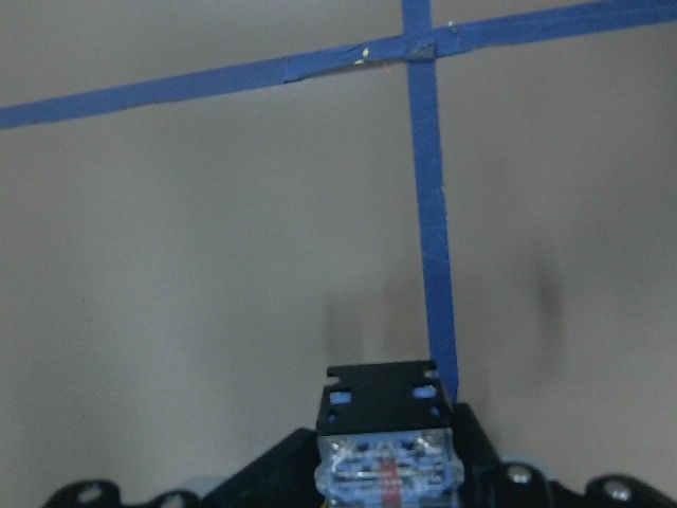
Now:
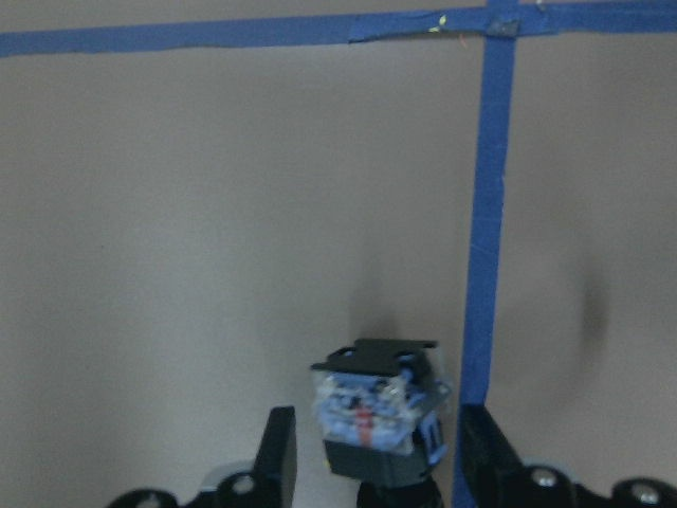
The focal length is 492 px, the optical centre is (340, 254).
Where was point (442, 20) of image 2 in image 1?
[365, 52]
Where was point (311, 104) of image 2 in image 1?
[258, 143]
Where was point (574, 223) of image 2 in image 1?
[514, 222]
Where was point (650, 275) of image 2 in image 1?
[590, 260]
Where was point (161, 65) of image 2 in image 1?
[115, 125]
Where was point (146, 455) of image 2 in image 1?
[151, 493]
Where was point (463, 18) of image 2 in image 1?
[384, 48]
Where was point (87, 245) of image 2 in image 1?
[69, 301]
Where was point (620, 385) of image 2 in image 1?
[579, 366]
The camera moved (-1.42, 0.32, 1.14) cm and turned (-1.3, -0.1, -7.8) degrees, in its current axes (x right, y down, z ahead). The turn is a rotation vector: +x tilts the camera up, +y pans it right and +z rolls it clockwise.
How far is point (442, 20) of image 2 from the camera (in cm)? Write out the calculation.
Match in image 1: (365, 52)
Lens distortion: small
With the camera's turn undone = (365, 52) rotated by (1.3, 0.1, 7.8) degrees = (394, 44)
Shift in x = 394 - 442 = -48 px
Pixels from centre = 394 - 340 = 54 px
Depth = (focal length · move right - pixels from centre · move ahead) / shift = (492 · (-1.42) - 54 · 1.14) / (-48) = (-698.64 - 61.56) / (-48) = -760.2 / (-48) = 15.8 cm
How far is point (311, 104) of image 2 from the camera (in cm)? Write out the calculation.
Match in image 1: (258, 143)
Lens distortion: small
With the camera's turn undone = (258, 143) rotated by (1.3, 0.1, 7.8) degrees = (275, 121)
Shift in x = 275 - 311 = -36 px
Pixels from centre = 275 - 340 = -65 px
Depth = (focal length · move right - pixels from centre · move ahead) / shift = (492 · (-1.42) - (-65) · 1.14) / (-36) = (-698.64 - (-74.1)) / (-36) = -624.54 / (-36) = 17.3 cm
